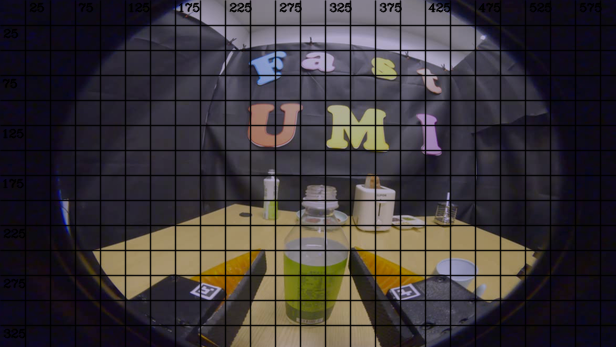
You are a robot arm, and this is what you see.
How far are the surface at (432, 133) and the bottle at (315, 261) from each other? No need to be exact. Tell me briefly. Estimated: 110 cm.
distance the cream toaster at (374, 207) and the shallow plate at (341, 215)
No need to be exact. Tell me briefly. Approximately 19 cm.
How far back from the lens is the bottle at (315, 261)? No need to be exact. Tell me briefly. Estimated at 11 cm.
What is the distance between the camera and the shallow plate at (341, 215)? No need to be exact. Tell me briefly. Roughly 69 cm.
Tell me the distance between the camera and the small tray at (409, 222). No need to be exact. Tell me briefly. The camera is 57 cm from the small tray at (409, 222).
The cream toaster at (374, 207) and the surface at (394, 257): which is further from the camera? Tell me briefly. That's the cream toaster at (374, 207).
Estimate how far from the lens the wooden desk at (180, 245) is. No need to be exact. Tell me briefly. Maybe 29 cm.
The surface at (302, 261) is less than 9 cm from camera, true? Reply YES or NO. NO
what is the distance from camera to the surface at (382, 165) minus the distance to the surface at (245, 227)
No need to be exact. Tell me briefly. Something like 32 cm.
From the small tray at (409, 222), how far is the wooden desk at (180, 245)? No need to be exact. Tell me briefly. approx 77 cm
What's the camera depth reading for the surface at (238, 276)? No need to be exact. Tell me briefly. It's about 9 cm away.
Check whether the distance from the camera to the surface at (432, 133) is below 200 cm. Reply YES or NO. YES
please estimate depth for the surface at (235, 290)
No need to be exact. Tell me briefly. That's 7 cm.
